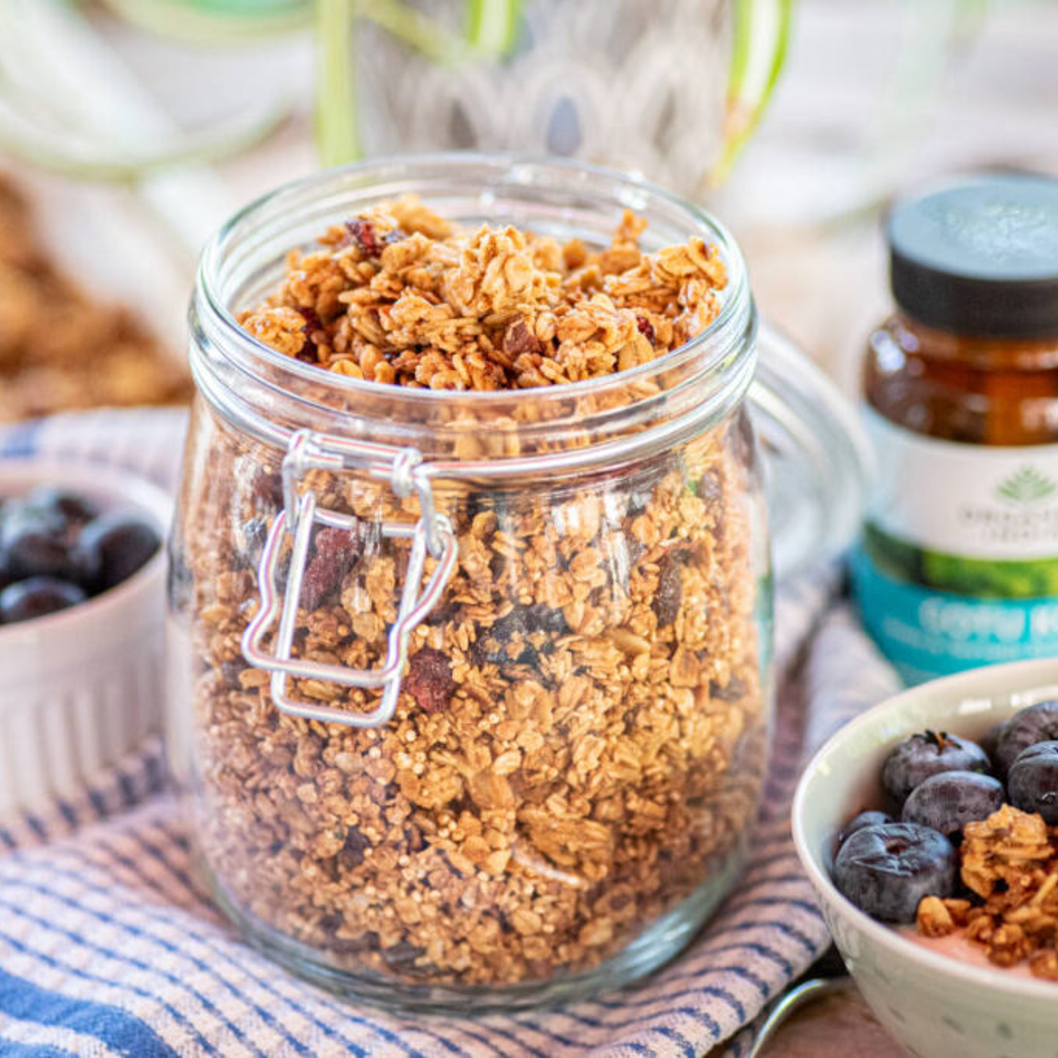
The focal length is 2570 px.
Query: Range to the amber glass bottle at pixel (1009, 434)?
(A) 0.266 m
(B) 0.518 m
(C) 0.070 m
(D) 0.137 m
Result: (B) 0.518 m
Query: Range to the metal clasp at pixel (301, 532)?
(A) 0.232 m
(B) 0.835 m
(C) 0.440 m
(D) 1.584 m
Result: (C) 0.440 m
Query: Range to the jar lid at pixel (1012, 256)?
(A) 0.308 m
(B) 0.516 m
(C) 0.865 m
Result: (B) 0.516 m
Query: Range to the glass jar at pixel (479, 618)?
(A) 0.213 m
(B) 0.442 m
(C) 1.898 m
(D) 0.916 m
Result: (B) 0.442 m
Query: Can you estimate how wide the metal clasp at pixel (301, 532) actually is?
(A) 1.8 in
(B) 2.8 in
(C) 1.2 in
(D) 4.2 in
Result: (C) 1.2 in
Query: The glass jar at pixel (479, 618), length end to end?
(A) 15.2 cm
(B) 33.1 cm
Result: (A) 15.2 cm
